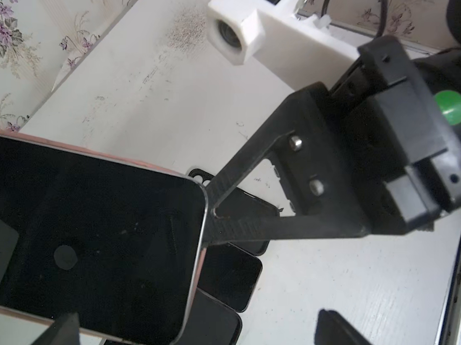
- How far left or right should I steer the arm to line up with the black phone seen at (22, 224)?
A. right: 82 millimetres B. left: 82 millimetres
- B
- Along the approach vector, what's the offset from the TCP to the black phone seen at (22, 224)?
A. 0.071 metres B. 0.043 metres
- B
